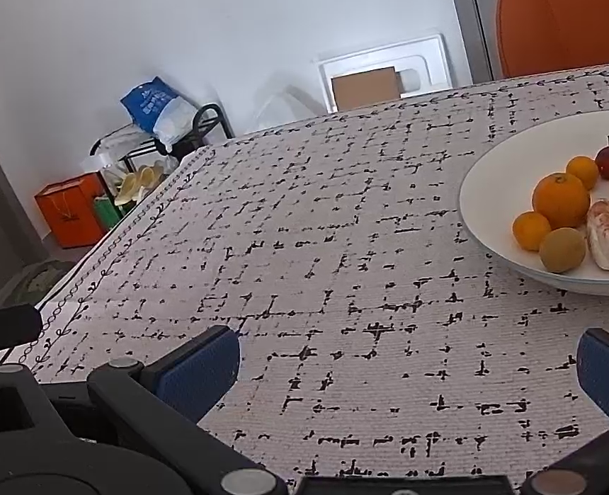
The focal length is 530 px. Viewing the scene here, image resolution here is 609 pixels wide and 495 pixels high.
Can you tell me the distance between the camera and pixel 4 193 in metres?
2.519

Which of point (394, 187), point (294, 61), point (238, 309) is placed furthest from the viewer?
point (294, 61)

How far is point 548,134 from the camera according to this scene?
36.4cm

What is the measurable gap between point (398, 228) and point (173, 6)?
1887 millimetres

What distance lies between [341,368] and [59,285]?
380mm

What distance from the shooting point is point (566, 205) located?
0.970 feet

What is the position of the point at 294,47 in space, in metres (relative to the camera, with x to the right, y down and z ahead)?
(-0.056, -0.736, 1.873)

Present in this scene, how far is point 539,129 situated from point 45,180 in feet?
9.387

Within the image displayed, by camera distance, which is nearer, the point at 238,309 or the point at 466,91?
the point at 238,309

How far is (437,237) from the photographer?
36.6cm

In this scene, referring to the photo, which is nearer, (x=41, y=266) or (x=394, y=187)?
(x=394, y=187)

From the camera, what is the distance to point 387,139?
21.07 inches

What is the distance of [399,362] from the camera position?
0.284 metres

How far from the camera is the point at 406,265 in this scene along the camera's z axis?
0.353 metres

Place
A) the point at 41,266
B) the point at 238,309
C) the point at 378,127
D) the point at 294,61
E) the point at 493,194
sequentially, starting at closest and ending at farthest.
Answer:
the point at 493,194 < the point at 238,309 < the point at 378,127 < the point at 294,61 < the point at 41,266

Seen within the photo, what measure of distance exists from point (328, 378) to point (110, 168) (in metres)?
2.144

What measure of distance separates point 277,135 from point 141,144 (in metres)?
1.606

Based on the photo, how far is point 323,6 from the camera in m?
1.748

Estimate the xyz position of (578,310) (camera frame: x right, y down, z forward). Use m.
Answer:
(0.148, 0.037, 0.260)

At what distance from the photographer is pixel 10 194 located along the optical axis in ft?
8.421

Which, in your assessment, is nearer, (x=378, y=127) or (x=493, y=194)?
(x=493, y=194)

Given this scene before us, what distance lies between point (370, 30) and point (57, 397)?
185.7 cm

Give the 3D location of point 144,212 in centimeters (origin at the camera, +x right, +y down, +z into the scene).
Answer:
(-19.5, -3.9, 61.8)
